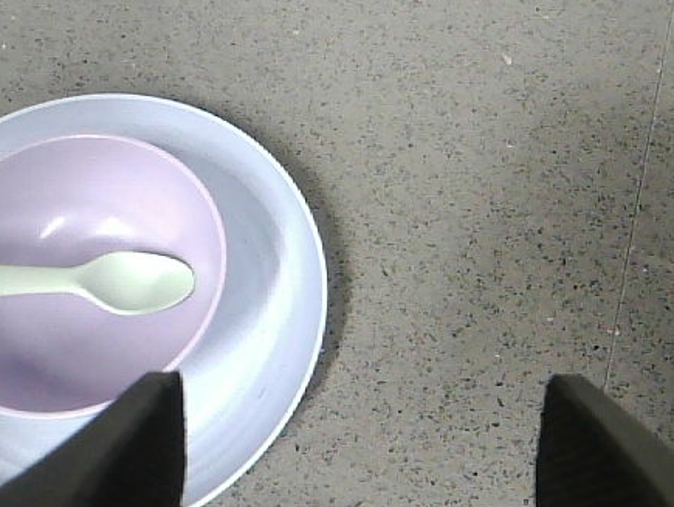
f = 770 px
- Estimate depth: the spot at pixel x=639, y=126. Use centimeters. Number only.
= 44.7
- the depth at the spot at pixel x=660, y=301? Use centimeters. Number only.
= 40.3
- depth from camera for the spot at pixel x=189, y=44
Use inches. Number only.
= 18.6
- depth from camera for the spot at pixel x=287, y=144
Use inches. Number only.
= 17.5
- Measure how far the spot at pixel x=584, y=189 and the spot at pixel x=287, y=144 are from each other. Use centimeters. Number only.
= 17.2
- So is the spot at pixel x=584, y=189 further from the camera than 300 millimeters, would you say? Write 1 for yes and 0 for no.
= 1
